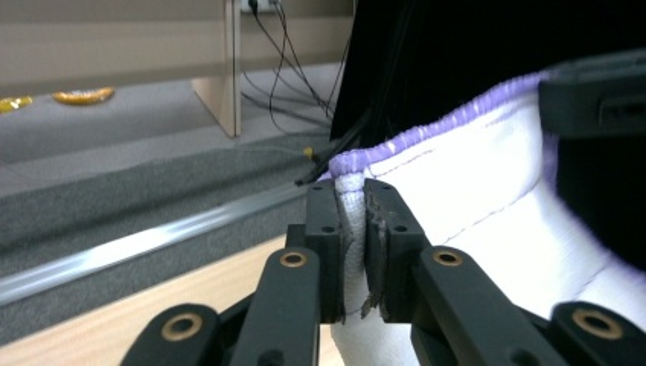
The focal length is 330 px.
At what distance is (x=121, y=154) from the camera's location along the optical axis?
4.591ft

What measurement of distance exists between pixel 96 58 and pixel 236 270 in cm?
116.6

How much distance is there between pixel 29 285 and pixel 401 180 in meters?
1.19

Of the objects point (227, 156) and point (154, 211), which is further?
point (227, 156)

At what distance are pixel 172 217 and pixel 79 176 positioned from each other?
1.416 ft

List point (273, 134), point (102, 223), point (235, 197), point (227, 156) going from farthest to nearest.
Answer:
point (273, 134), point (227, 156), point (235, 197), point (102, 223)

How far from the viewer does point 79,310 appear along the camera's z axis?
893 mm

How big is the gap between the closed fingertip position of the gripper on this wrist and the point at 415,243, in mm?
43

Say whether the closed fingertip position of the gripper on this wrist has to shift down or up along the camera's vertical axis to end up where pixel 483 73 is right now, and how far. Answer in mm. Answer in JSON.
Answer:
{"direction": "up", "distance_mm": 348}

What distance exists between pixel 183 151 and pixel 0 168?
2.093 ft

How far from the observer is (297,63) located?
5.236 feet

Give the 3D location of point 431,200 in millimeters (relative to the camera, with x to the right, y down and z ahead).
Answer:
(41, 6, 125)

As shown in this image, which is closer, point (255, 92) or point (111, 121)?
point (111, 121)

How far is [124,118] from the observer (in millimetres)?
1607

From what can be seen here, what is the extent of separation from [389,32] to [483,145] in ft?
3.89

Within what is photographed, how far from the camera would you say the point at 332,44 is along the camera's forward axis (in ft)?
5.38

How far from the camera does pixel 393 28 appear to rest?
1.16 meters

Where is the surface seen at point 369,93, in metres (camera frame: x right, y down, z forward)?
(0.190, -0.368, 1.361)

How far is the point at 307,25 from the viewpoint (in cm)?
149.2

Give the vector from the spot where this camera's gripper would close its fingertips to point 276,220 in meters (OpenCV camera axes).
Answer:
(-0.187, 0.133, 1.148)

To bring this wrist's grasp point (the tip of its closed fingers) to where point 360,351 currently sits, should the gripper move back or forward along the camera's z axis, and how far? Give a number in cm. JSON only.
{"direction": "back", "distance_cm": 2.0}

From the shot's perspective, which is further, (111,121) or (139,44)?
(111,121)

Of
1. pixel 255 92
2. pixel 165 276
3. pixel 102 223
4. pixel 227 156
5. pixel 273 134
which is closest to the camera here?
pixel 165 276

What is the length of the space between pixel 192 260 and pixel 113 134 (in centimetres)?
82.7

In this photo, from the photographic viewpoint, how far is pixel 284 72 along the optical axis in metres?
1.95

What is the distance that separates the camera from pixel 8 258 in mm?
973

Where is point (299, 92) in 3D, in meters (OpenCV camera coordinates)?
(-0.150, -0.572, 2.081)
